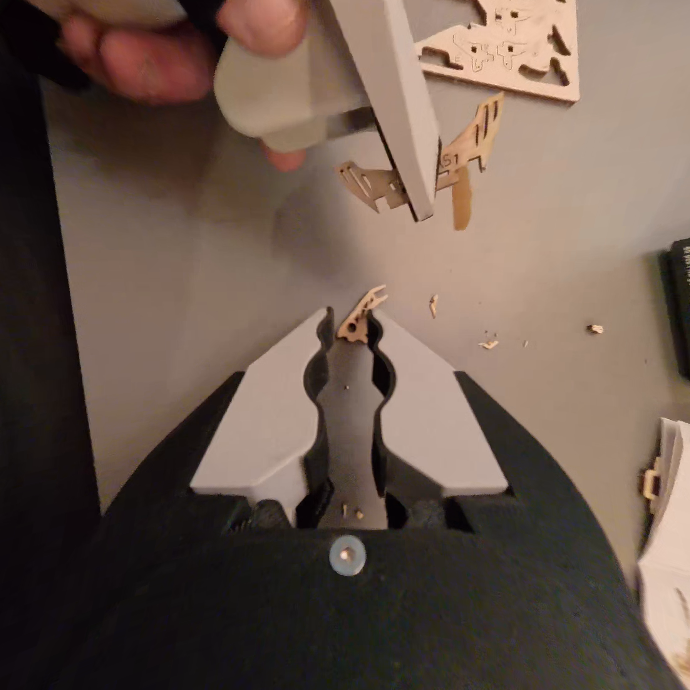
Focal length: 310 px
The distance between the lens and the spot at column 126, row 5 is 9.7 centimeters.
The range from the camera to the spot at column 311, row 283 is 15.5 centimeters.
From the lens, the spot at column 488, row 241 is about 17.4 centimeters away.
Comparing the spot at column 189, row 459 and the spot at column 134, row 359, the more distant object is the spot at column 134, row 359.
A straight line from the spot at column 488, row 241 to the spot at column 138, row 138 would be 18.3 centimeters long.
